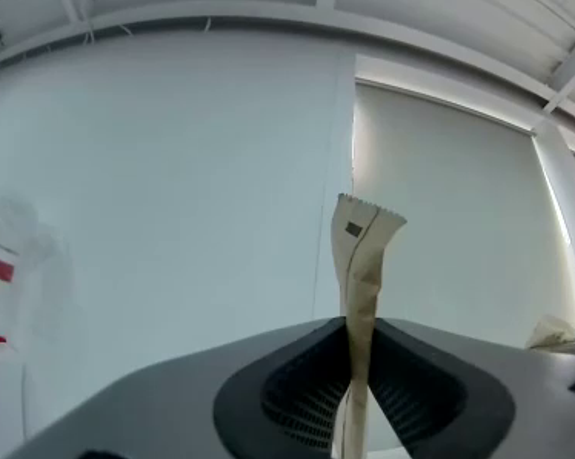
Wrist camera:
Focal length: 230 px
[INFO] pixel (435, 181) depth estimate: 97.8 cm
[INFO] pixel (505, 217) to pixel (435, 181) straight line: 46.9 cm
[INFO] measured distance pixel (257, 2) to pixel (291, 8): 21.1 cm
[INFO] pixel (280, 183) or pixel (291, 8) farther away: Pixel (291, 8)
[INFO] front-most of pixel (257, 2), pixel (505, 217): Pixel (505, 217)
